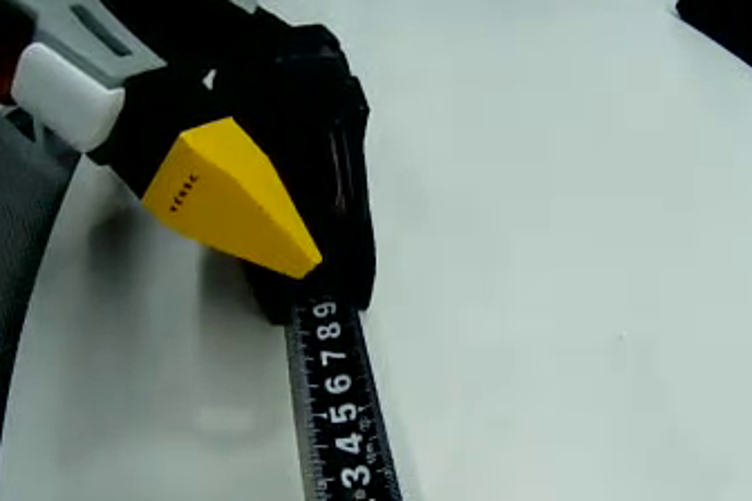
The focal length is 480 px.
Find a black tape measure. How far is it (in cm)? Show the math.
Position in the image: (348, 464)
Opposite edges: (303, 453), (386, 434)
Size in the image = sqrt((386 - 303)^2 + (453 - 434)^2) = 85 px
True size ≈ 2.4 cm
Distance from the camera = focal length * true size / size in the image = 480 * 2.4 / 85 = 13.6 cm
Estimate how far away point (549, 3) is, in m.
0.34
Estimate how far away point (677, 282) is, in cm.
16.4
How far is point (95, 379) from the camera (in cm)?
16.2
